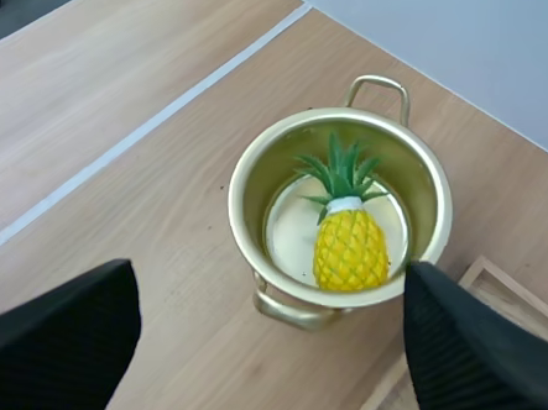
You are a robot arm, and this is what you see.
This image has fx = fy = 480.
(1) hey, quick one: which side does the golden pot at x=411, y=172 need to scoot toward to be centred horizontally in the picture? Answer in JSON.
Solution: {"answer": "left"}
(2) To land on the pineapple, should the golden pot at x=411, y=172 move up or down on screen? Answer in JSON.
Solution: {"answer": "down"}
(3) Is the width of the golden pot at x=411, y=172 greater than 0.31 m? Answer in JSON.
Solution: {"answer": false}
